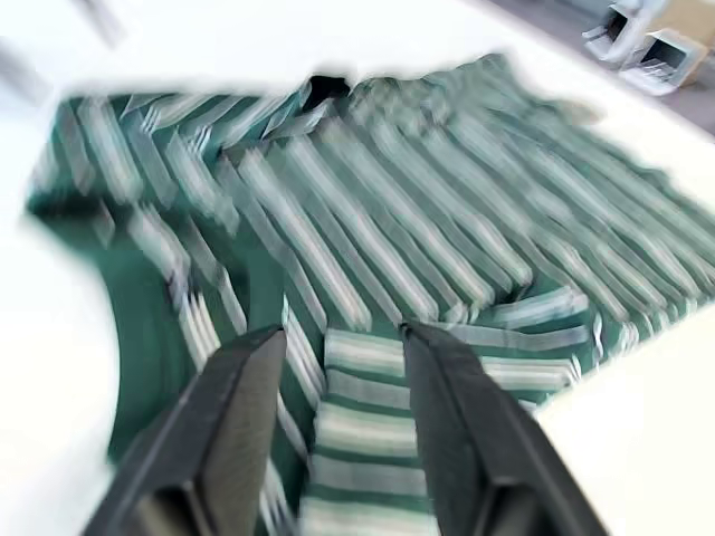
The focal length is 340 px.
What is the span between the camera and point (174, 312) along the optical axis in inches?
6.67

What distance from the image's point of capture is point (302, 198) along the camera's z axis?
0.230m

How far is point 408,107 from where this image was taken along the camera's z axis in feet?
1.024

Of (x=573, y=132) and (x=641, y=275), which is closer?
(x=641, y=275)

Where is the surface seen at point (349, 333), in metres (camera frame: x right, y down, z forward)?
(-0.004, 0.025, 0.183)

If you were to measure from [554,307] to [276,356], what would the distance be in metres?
0.191

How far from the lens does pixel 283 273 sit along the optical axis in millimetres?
196

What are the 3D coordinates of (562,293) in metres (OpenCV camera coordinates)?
(0.134, 0.004, 0.220)

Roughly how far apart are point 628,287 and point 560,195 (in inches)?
3.57

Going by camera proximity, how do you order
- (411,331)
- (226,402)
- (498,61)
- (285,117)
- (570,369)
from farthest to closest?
1. (498,61)
2. (285,117)
3. (570,369)
4. (411,331)
5. (226,402)

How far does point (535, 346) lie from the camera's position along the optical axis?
0.199 meters

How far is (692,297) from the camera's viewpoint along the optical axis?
0.785 ft

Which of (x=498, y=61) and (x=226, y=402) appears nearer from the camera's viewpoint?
(x=226, y=402)

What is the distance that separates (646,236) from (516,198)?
106mm

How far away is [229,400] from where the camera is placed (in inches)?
2.52

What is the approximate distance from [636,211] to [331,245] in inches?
10.34

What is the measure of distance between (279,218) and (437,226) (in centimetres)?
10.8

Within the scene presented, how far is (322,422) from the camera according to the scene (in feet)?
0.514

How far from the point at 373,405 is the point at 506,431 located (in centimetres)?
10.9

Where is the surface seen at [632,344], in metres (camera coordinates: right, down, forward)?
(0.175, 0.036, 0.213)

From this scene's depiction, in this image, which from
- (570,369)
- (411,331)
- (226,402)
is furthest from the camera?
(570,369)

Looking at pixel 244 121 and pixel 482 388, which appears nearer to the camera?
pixel 482 388

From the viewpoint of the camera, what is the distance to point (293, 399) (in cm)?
16.1
